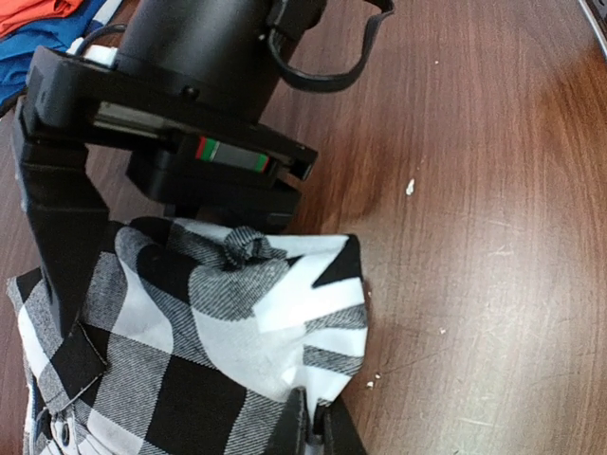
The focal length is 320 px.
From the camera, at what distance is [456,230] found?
156mm

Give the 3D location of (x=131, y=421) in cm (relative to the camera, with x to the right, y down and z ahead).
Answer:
(-9.4, 9.6, 12.9)

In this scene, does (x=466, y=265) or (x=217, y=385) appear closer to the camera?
(x=217, y=385)

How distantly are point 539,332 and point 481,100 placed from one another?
0.479ft

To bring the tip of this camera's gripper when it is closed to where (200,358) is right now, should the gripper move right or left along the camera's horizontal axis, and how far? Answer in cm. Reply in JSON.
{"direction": "left", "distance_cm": 5.1}

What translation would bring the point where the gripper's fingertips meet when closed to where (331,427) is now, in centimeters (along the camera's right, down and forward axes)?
(0.4, -0.5, -2.3)

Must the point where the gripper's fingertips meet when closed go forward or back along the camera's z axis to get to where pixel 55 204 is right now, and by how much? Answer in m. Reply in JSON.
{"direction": "back", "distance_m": 0.040}

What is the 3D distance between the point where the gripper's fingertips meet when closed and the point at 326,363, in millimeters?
18

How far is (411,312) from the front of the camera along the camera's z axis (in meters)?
0.148

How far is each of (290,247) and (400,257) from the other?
61mm

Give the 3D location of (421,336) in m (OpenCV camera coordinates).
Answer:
(0.054, 0.049, 0.145)

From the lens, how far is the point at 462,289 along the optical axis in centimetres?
14.8

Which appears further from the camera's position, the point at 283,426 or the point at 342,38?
the point at 342,38

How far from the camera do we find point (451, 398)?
13.4 cm

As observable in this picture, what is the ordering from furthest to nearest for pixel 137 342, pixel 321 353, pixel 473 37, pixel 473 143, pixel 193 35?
1. pixel 473 37
2. pixel 473 143
3. pixel 137 342
4. pixel 321 353
5. pixel 193 35

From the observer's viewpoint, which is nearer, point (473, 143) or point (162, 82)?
point (162, 82)

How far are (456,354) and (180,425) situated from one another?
0.138 metres

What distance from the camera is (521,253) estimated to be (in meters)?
0.147

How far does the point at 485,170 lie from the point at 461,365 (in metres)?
0.108

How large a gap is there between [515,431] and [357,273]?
0.411 ft

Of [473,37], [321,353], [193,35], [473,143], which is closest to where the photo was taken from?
[193,35]

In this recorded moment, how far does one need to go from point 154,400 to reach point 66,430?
0.300 feet

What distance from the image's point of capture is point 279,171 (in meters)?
0.110

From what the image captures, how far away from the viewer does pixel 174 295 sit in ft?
0.449

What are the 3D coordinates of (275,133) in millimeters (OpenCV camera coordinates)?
(-12, -34, 100)

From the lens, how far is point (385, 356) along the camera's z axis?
0.145m

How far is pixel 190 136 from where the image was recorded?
0.246 feet
